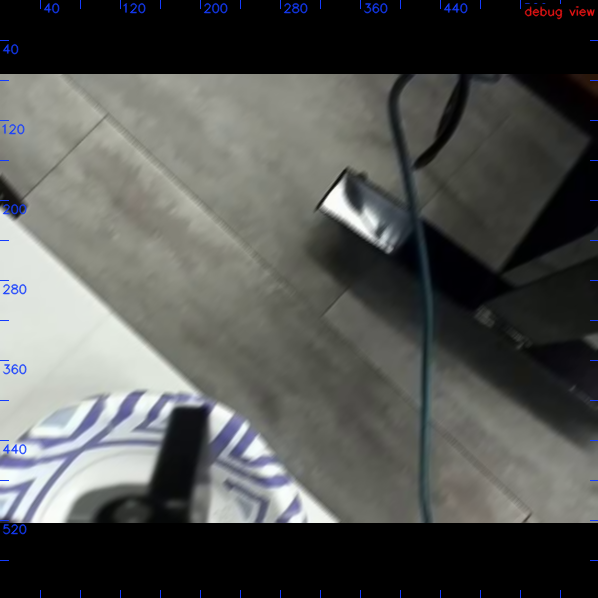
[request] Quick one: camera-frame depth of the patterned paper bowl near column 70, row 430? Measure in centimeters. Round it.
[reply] 34 centimeters
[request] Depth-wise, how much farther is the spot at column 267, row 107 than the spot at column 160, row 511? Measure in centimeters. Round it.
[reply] 120 centimeters
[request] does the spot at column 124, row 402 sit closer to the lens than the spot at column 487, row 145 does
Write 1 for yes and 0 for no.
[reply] 1
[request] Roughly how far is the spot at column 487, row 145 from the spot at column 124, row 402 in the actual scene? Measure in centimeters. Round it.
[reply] 112 centimeters
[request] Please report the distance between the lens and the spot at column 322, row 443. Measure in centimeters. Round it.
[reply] 124 centimeters
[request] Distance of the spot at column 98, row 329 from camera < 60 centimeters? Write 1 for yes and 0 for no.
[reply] 1
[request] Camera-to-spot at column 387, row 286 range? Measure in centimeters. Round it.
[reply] 129 centimeters
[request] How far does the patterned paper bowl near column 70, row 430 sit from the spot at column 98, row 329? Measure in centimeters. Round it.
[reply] 6 centimeters
